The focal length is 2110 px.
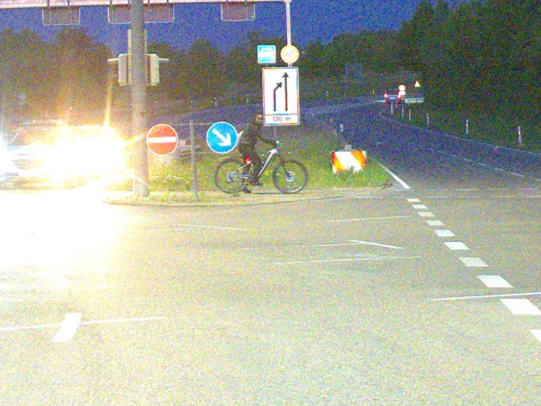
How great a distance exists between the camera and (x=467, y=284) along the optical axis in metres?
20.5

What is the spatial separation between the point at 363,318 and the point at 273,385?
4430 mm

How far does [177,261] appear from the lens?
23.9 m

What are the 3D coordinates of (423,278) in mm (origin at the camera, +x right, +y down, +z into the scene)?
(1535, 750, 21089)

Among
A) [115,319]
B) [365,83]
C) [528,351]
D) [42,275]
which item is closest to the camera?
[528,351]

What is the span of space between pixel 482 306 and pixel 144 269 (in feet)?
18.4

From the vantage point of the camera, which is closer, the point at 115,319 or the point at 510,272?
the point at 115,319

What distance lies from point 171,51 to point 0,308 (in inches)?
981

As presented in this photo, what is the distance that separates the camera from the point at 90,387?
40.7ft

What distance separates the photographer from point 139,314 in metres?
17.3

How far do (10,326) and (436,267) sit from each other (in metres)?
7.70

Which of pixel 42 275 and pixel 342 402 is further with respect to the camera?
pixel 42 275

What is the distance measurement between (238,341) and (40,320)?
92.7 inches

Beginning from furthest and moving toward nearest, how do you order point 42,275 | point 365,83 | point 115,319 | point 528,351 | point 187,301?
point 365,83 → point 42,275 → point 187,301 → point 115,319 → point 528,351

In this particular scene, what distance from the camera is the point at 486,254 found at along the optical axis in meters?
25.0

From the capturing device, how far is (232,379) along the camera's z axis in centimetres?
1277

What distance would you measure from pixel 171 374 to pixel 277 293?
637 centimetres

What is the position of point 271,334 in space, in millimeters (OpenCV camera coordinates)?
(10, 957, 15475)

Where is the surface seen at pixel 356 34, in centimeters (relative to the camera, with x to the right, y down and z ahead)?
(297, -580, 7285)

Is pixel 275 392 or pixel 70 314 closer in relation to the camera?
pixel 275 392

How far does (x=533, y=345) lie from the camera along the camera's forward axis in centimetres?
1470

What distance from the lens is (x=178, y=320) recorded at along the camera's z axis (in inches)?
659

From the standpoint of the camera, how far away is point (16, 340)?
1516cm
